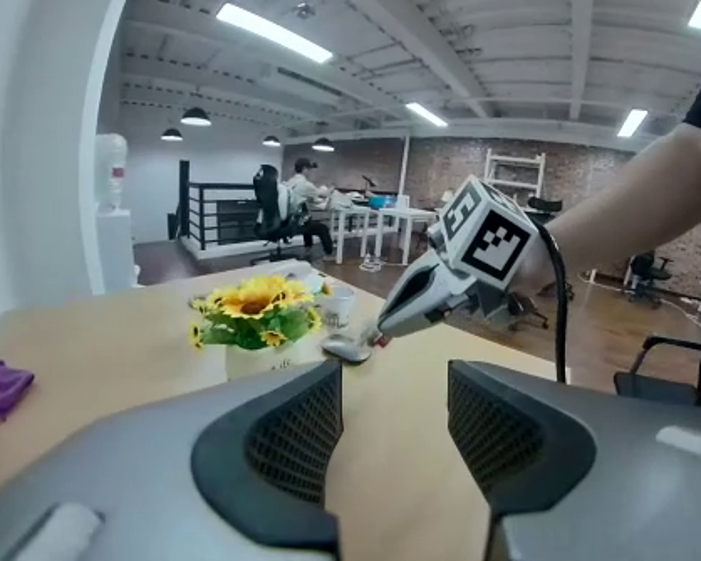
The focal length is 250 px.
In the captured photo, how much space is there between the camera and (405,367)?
1.593ft

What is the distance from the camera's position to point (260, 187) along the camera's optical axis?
2634mm

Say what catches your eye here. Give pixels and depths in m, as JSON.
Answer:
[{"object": "mouse", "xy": [346, 348], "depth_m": 0.505}]

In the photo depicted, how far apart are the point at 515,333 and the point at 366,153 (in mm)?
4790

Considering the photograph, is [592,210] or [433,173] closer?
[592,210]

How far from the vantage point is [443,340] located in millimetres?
572

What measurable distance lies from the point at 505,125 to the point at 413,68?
7.254 feet

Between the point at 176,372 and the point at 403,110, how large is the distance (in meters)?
5.426

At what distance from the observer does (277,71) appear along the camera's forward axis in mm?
3139

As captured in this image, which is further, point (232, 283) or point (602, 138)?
point (602, 138)

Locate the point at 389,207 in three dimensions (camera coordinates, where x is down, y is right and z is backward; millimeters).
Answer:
(-1178, 624, -3921)

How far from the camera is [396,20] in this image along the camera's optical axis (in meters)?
1.552

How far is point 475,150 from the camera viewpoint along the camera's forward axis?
4.200 metres

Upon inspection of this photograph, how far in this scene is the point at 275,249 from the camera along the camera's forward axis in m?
3.525

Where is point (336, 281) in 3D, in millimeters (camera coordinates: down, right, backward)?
(3, -49, -873)

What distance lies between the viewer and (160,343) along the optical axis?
0.476m

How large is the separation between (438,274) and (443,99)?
15.758 ft

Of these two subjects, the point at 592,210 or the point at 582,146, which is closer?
the point at 592,210
